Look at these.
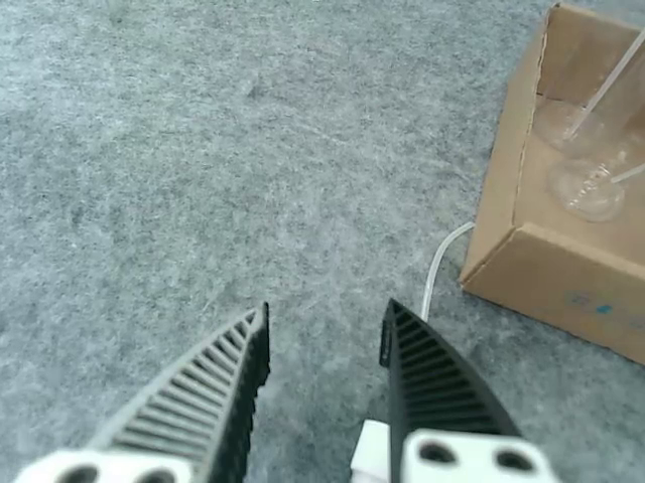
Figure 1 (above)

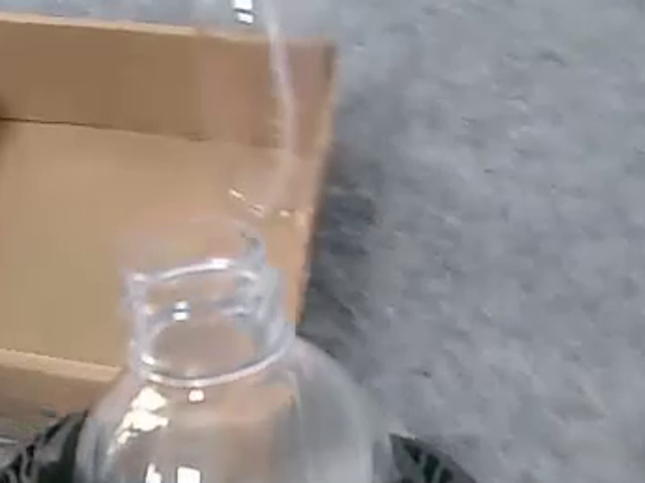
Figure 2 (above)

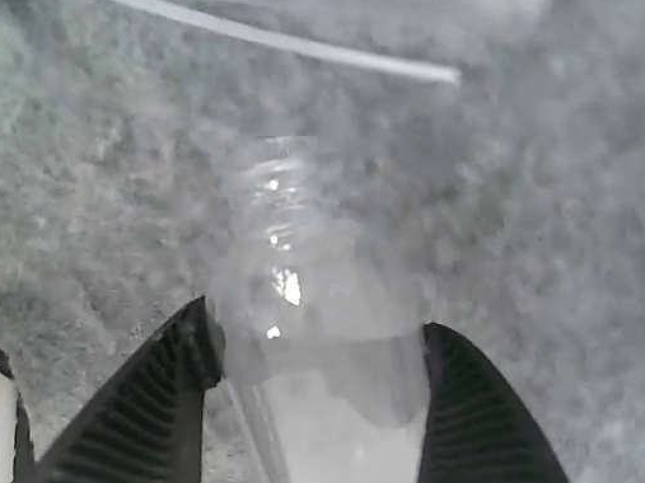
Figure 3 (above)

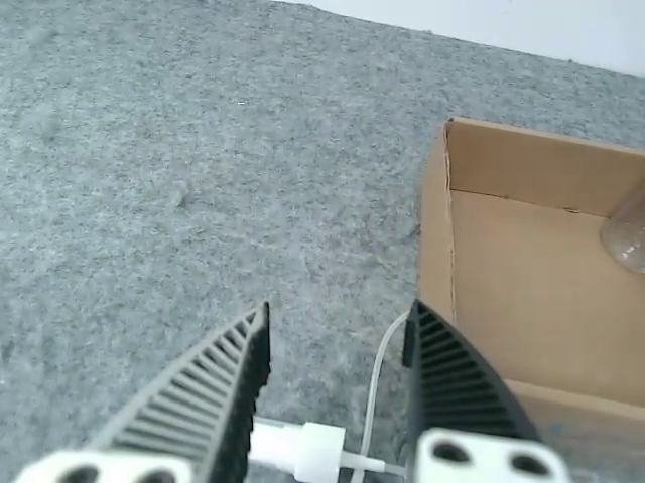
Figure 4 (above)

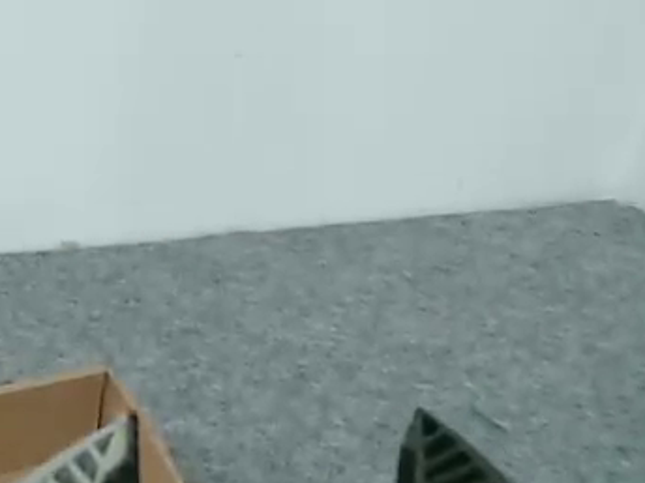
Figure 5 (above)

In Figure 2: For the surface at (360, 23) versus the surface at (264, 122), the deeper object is the surface at (360, 23).
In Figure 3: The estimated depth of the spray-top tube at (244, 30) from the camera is 14.3cm.
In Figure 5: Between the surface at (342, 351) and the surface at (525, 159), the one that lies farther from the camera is the surface at (525, 159).
